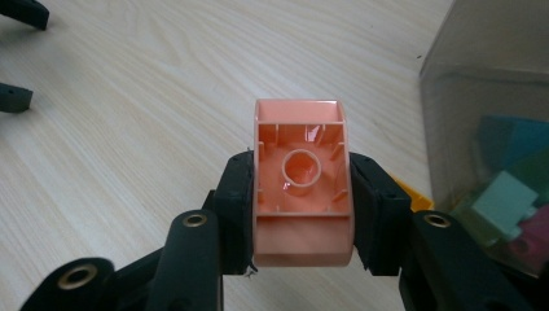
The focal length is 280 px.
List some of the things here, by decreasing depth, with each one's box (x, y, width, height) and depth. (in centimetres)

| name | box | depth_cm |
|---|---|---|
| clear plastic bin | [421, 0, 128, 273] | 22.5 |
| blue toy block | [478, 115, 71, 56] | 17.4 |
| light green toy block | [451, 171, 86, 75] | 14.1 |

